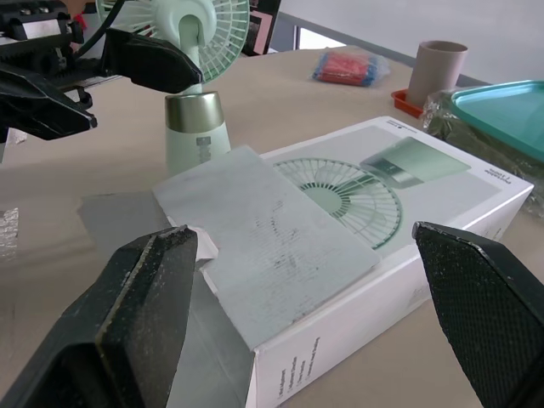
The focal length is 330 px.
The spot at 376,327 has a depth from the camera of 22.5 centimeters.
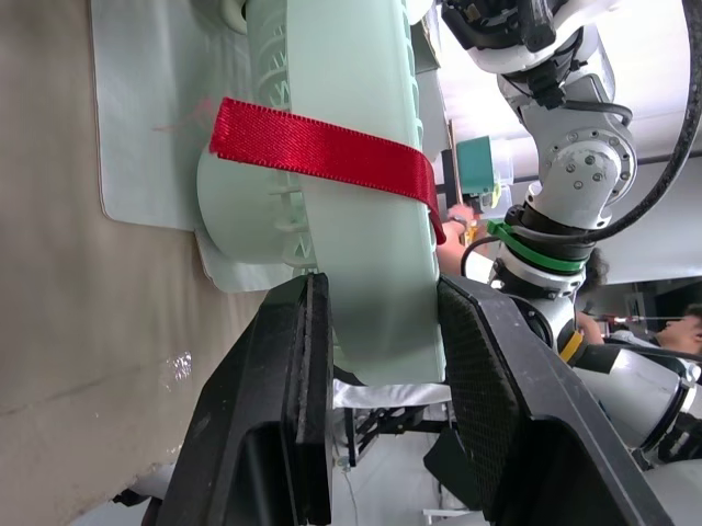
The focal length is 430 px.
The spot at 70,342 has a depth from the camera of 9.7 centimeters.
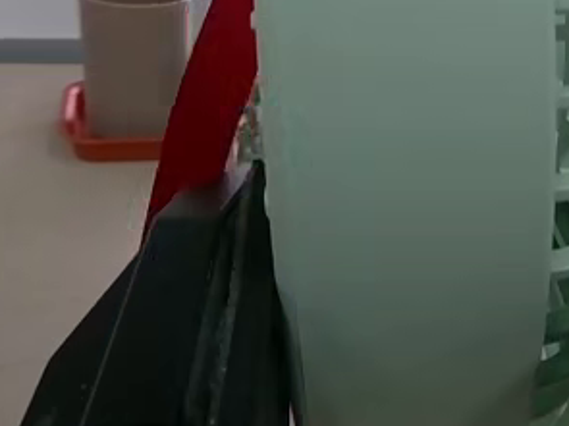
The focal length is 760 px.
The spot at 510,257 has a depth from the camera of 6.3 centimeters.
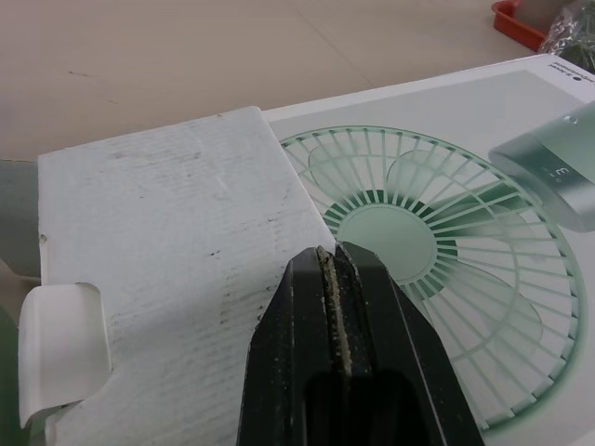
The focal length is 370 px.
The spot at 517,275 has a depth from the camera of 10.5 centimeters.
